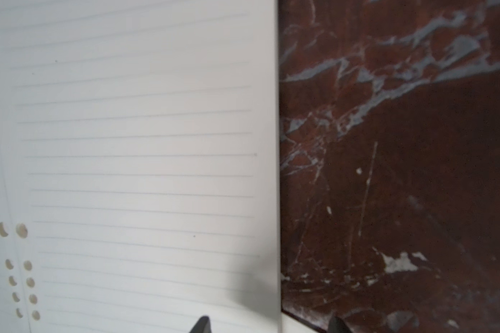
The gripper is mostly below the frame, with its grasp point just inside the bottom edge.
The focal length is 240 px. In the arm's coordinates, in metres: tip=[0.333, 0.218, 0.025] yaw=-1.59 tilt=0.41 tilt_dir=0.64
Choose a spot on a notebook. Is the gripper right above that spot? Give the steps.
Notebook: pixel (104, 133)
Where the gripper would land: (277, 306)
Gap right in the picture ≈ -0.084 m
Gap up in the picture ≈ 0.070 m
Picture right, in the arm's axes = (cos(yaw), sin(yaw)) = (cos(-1.59), sin(-1.59)) = (-0.019, -1.000)
Picture up, in the arm's axes = (-sin(yaw), cos(yaw)) = (1.000, -0.019)
Move = gap right * picture right + gap up * picture up = -0.084 * (-0.019, -1.000) + 0.070 * (1.000, -0.019) = (0.072, 0.083) m
New position = tip + move = (0.333, 0.218) + (0.072, 0.083) = (0.405, 0.301) m
Length of the move = sqrt(0.072^2 + 0.083^2) = 0.110 m
Lined up (within 0.02 m)? 0.110 >= 0.02, so no
